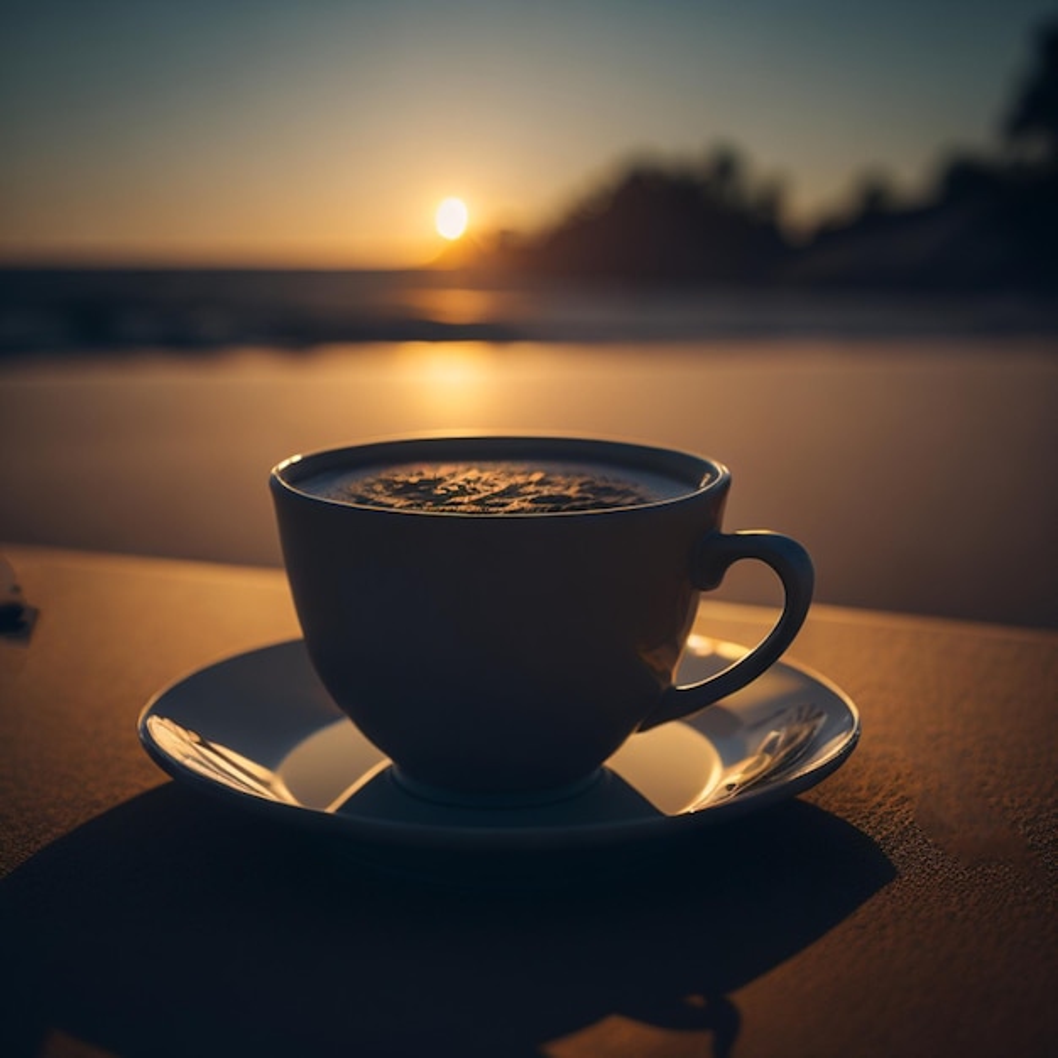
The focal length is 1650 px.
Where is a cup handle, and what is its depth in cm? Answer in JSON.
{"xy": [774, 641], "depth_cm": 33.0}
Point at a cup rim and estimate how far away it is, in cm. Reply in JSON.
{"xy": [506, 448], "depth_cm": 38.4}
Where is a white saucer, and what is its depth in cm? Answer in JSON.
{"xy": [377, 815], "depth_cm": 32.5}
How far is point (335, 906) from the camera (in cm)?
29.1
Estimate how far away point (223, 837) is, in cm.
31.5
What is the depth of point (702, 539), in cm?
32.6
